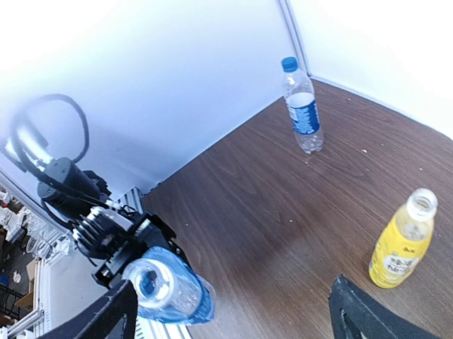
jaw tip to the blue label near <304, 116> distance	43.6 centimetres
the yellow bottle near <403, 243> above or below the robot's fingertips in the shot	above
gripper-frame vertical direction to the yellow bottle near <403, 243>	down
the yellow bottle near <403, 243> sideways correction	18.2 centimetres right
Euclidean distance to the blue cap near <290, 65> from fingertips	40.8 centimetres
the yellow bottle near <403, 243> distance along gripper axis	8.8 centimetres
